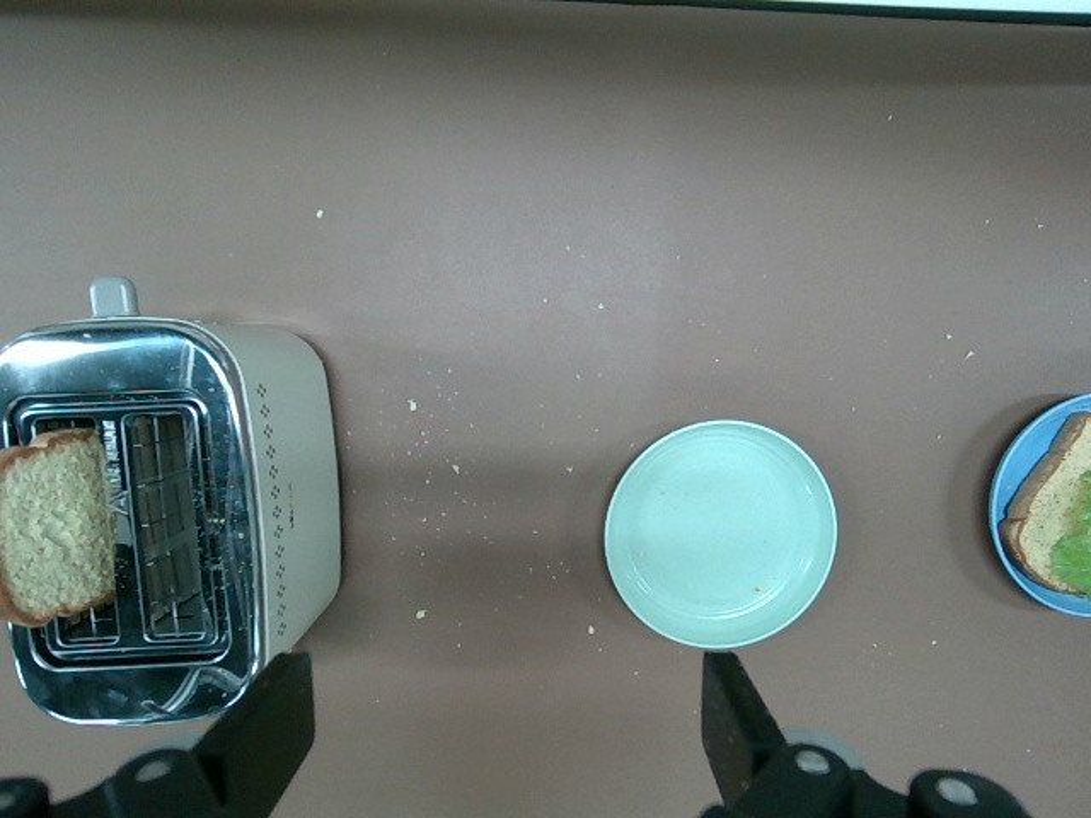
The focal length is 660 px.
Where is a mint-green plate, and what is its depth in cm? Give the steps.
Pixel: (721, 518)
Endpoints: (606, 535), (836, 535)
Size in the image = 836 - 606 = 230 px
Physical size ≈ 19.8 cm
Depth = focal length * physical size / size in the image = 660 * 19.8 / 230 = 56.8 cm
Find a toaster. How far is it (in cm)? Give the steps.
Pixel: (210, 416)
Endpoints: (163, 318), (180, 720)
Size in the image = sqrt((180 - 163)^2 + (720 - 318)^2) = 402 px
Physical size ≈ 24.5 cm
Depth = focal length * physical size / size in the image = 660 * 24.5 / 402 = 40.2 cm
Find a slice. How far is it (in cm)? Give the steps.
Pixel: (55, 486)
Endpoints: (57, 432), (57, 616)
Size in the image = 616 - 432 = 184 px
Physical size ≈ 10.5 cm
Depth = focal length * physical size / size in the image = 660 * 10.5 / 184 = 37.7 cm
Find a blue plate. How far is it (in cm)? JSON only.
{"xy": [1032, 443], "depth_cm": 56.6}
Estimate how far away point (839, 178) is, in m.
0.554
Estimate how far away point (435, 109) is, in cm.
54.3
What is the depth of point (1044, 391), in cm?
57.4
